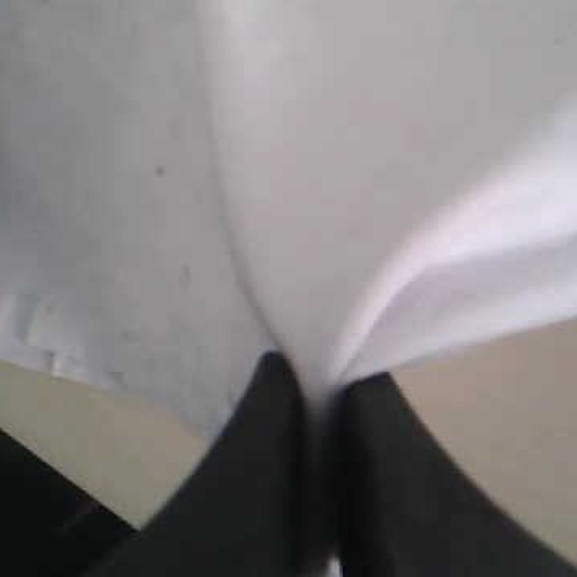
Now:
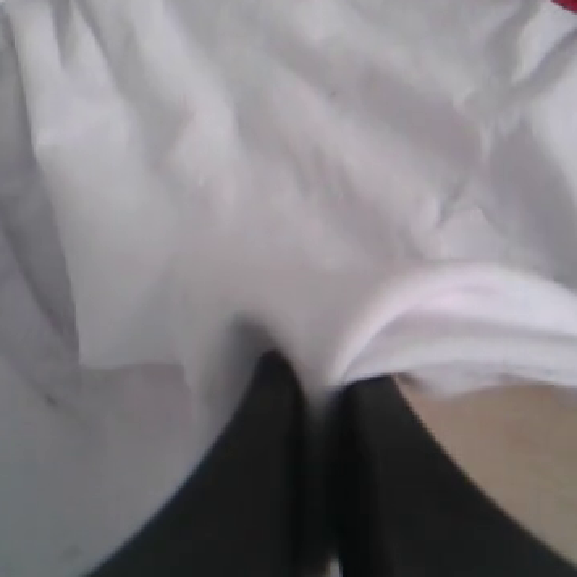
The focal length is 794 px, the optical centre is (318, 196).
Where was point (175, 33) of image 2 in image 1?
out of view
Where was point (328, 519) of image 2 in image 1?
on the gripper
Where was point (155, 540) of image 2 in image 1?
on the gripper
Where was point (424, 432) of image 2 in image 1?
on the gripper
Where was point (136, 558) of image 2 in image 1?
on the gripper
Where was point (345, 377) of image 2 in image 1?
on the gripper
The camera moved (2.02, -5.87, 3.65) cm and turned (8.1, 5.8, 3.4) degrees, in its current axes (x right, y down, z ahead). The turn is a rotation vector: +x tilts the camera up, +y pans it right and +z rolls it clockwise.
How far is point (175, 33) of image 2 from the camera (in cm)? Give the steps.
In image 1: out of view, so can't triangulate
Depth by eye: about 35.8 cm
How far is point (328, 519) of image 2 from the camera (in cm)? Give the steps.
In image 1: it moves with the camera, so can't triangulate
Depth by eye: about 11.3 cm
